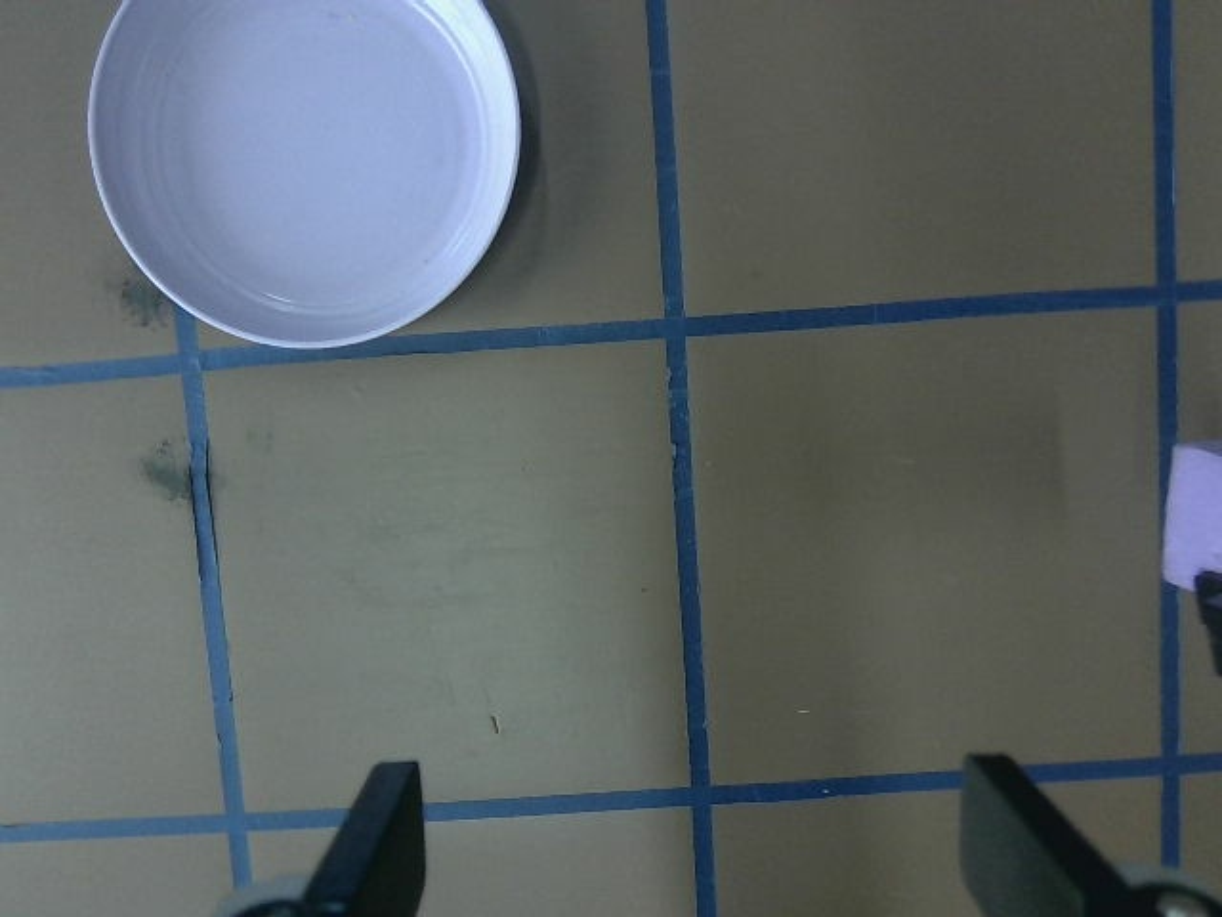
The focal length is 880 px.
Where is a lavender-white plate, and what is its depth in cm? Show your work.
Pixel: (306, 172)
Endpoints: (94, 174), (516, 174)
Size in pixels = 516 - 94 = 422 px
True size: about 19.5 cm
Distance = focal length * true size / size in pixels = 880 * 19.5 / 422 = 40.7 cm
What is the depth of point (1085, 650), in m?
0.447
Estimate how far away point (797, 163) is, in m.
0.427
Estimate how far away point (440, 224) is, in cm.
42.7
